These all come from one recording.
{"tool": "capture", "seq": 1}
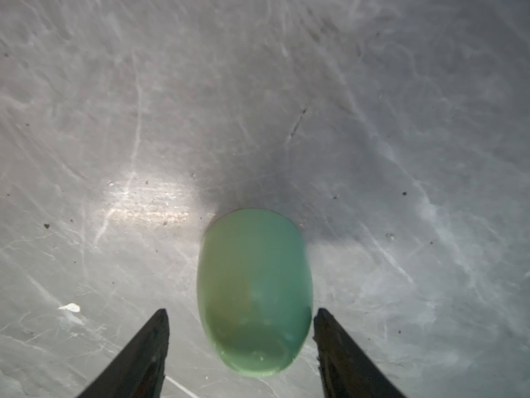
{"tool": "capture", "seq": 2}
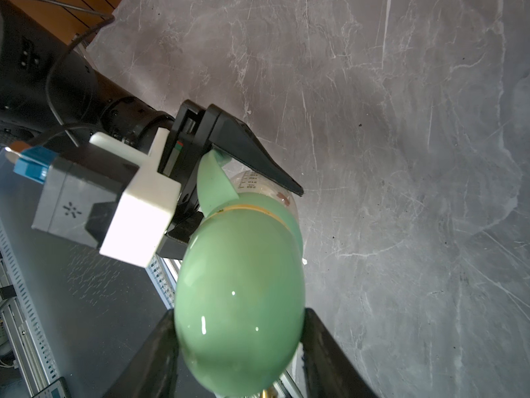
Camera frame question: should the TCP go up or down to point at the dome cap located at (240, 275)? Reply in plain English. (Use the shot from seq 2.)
Aiming the end effector at the dome cap located at (240, 275) requires, in the camera image, a move up.
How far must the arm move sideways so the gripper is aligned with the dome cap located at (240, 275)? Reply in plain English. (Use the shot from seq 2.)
Measured left/right from the fingertips, the dome cap located at (240, 275) sits 0.1 centimeters to the left.
